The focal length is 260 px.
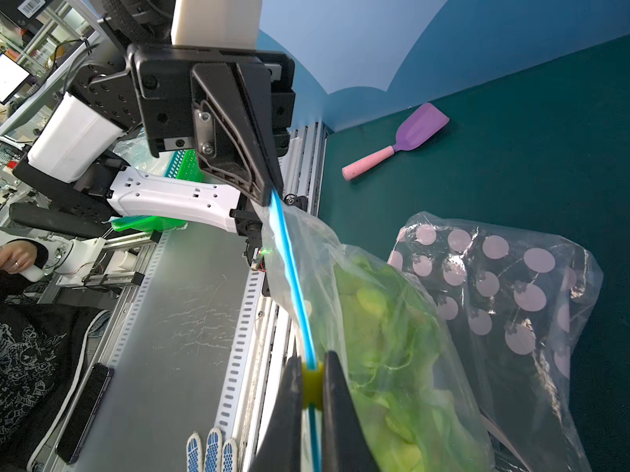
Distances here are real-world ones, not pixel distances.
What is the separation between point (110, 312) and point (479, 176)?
104.5cm

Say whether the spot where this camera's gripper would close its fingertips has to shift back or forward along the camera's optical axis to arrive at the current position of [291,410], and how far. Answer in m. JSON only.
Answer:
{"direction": "back", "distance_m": 0.026}

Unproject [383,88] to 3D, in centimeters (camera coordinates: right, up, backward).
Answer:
(14.5, 29.4, -56.0)

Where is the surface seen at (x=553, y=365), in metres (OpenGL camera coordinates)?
(0.225, -0.115, -0.272)

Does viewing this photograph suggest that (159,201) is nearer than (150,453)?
Yes

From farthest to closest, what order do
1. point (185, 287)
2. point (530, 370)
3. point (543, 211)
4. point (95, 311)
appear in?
point (95, 311) > point (185, 287) > point (543, 211) > point (530, 370)

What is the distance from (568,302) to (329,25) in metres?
0.521

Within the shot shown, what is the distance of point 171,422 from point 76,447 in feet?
0.853

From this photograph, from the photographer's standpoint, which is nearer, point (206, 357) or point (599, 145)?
point (599, 145)

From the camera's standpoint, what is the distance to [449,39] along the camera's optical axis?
46.9cm

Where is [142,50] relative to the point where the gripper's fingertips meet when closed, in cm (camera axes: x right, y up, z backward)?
(-9.1, 13.7, -3.3)

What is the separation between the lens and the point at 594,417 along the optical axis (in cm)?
27.7

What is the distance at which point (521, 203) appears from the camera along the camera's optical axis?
0.382m

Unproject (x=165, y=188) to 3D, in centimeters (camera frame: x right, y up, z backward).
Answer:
(-21.9, 6.5, -37.2)

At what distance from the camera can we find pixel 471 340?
31.6 centimetres

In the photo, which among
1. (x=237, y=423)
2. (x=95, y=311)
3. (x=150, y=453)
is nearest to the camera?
(x=237, y=423)

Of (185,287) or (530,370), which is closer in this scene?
(530,370)

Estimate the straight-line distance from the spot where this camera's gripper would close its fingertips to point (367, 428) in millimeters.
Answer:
116

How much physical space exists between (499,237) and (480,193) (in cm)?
12.7

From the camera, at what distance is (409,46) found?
489 millimetres

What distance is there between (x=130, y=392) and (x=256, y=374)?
328mm

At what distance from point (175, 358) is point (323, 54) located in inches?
25.73

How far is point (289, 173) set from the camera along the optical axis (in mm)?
637

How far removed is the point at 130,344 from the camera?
62.3 centimetres

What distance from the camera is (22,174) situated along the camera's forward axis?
0.295m

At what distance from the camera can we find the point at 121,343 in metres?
0.641

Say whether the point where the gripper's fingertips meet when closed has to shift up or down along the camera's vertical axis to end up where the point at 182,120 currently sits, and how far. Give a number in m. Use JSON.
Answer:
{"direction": "up", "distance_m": 0.111}
